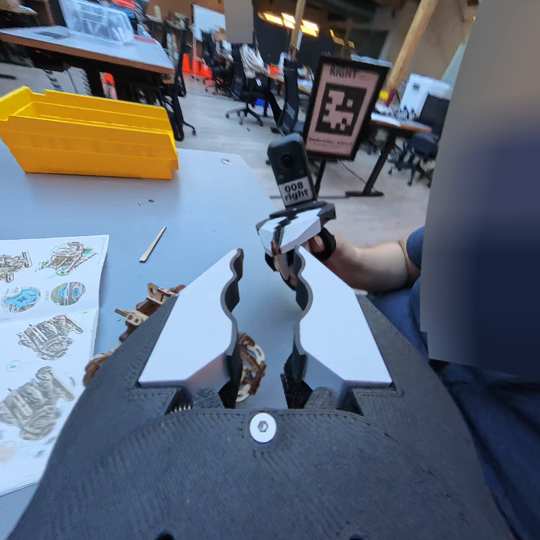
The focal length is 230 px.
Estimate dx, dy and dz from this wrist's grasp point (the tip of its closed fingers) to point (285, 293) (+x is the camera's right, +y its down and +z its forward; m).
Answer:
(0.025, 0.051, 0.204)

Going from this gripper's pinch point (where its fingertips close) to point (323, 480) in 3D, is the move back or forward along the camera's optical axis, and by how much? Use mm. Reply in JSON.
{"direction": "back", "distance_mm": 110}

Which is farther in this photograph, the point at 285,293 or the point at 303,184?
the point at 285,293

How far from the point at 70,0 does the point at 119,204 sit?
2.197m

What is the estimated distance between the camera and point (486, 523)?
0.041 metres

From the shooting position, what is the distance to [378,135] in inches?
184.41

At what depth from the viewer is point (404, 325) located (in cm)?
33.4

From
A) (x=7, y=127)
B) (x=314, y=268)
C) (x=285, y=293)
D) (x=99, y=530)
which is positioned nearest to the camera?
(x=99, y=530)

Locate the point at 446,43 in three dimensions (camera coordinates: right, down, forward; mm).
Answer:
(3623, -4651, 4651)

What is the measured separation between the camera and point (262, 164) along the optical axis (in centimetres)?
285.5

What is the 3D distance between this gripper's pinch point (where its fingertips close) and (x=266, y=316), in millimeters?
183

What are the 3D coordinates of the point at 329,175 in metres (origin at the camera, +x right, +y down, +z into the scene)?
(0.794, -1.273, 3.038)

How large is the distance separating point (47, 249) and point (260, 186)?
464mm

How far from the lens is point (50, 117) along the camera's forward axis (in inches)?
20.77

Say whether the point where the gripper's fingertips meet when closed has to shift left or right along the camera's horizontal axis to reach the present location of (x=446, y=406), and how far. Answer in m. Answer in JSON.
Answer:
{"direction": "right", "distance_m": 0.045}

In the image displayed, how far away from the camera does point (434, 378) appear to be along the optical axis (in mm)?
63

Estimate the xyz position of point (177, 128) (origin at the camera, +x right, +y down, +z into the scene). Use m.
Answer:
(-0.736, -1.131, 1.805)

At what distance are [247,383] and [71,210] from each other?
0.428 metres

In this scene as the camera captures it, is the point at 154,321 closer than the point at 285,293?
Yes

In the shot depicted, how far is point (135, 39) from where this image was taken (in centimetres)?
232.6

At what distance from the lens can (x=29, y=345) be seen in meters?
0.220

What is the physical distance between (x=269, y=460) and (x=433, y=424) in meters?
0.040

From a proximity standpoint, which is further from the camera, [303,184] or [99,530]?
[303,184]

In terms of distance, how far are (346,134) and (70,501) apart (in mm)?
1087

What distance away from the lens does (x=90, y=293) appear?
27.8 cm

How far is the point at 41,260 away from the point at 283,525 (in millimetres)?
412

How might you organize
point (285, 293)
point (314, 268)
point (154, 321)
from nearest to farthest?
point (154, 321)
point (314, 268)
point (285, 293)
